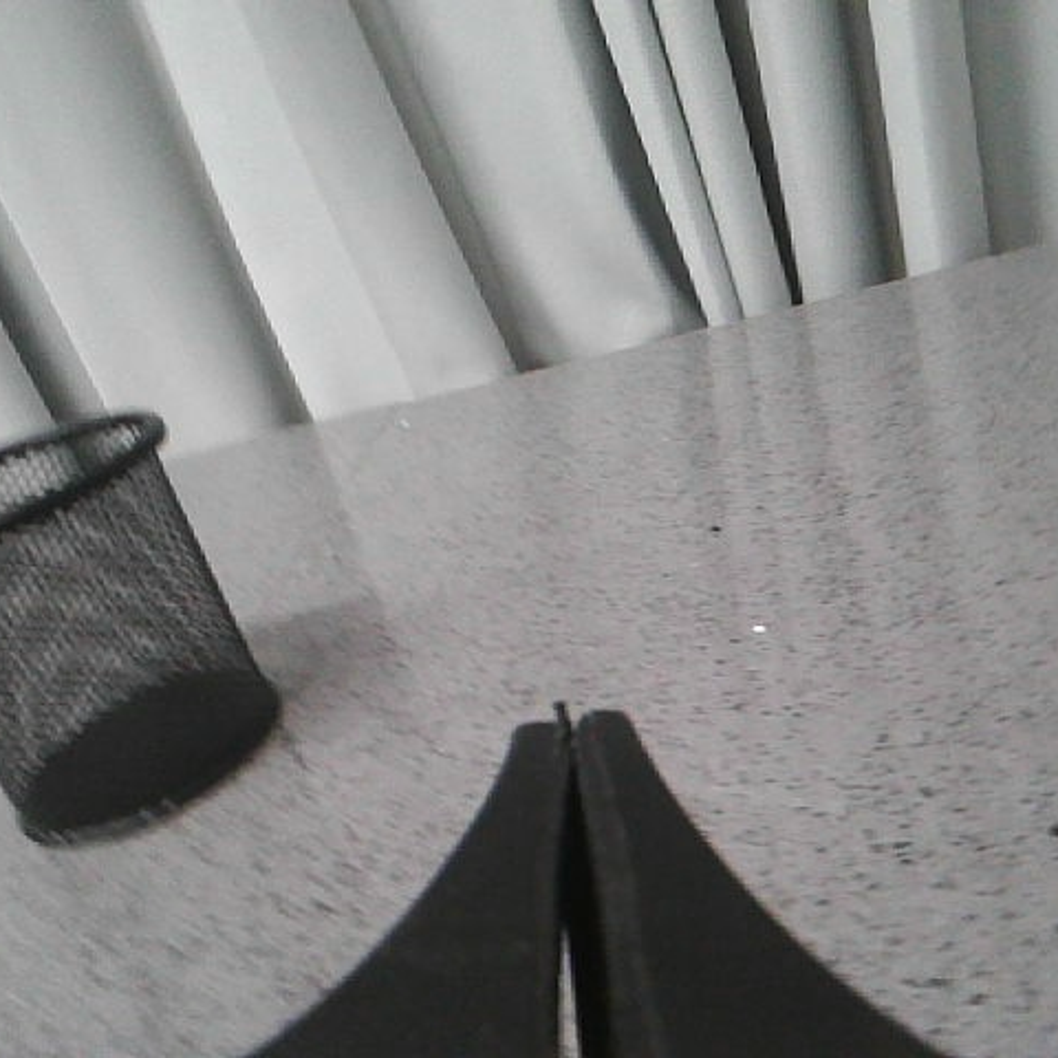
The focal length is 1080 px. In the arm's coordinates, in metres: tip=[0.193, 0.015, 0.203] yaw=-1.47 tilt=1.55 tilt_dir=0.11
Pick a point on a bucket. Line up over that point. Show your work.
Bucket: pixel (76, 620)
Spot straight below the gripper: below the picture
Gap right in the picture ≈ -0.145 m
Gap up in the picture ≈ 0.160 m
Picture right, in the arm's axes = (cos(yaw), sin(yaw)) = (cos(-1.47), sin(-1.47)) = (0.101, -0.995)
Picture up, in the arm's axes = (-sin(yaw), cos(yaw)) = (0.995, 0.101)
Move = gap right × picture right + gap up × picture up = -0.145 × (0.101, -0.995) + 0.160 × (0.995, 0.101) = (0.145, 0.160) m
Target = tip + move = (0.193, 0.015) + (0.145, 0.160) = (0.338, 0.175) m
Length of the move = √(0.145² + 0.160²) = 0.216 m
Lined up already (within 0.02 m)? 0.216 ≥ 0.02, so no
